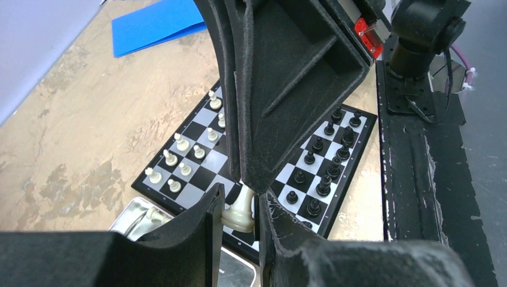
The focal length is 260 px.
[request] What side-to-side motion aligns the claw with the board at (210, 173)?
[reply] left 6.2 centimetres
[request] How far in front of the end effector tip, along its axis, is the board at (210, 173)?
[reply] approximately 14.6 centimetres
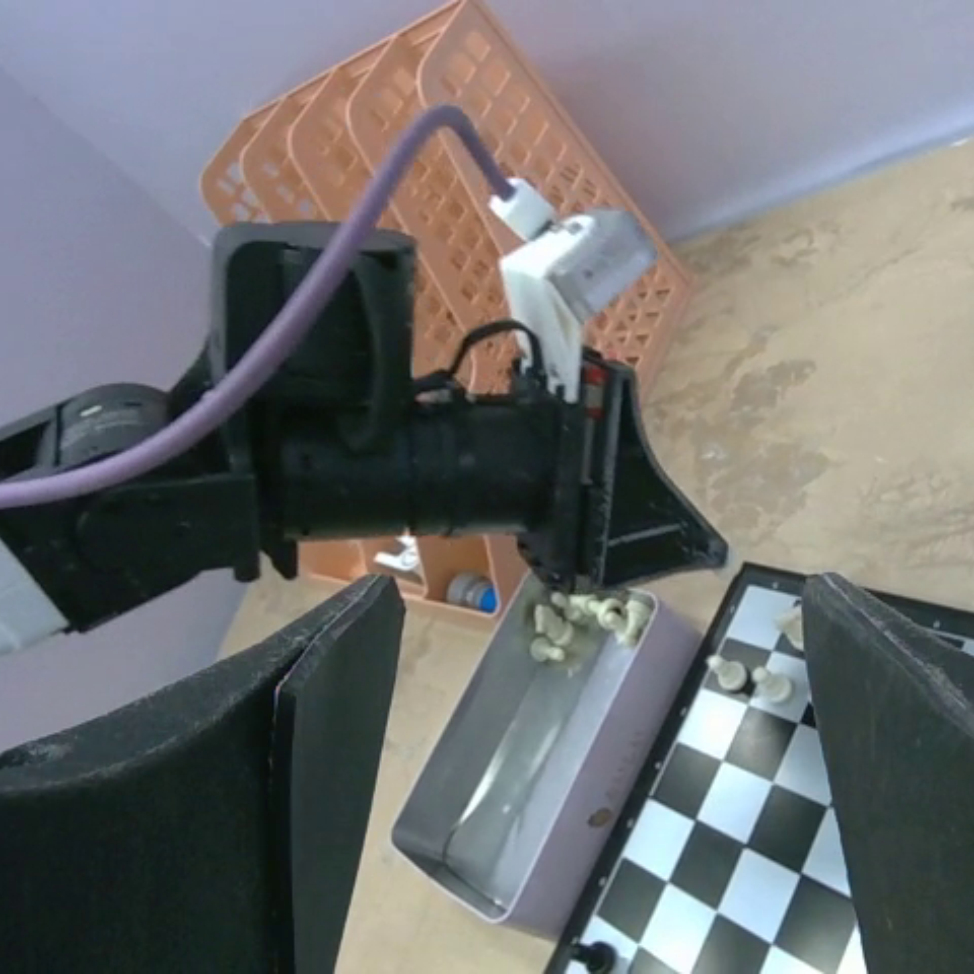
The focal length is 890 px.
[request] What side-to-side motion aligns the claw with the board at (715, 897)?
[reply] right 5.2 centimetres
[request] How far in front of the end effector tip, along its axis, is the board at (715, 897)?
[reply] approximately 3.1 centimetres
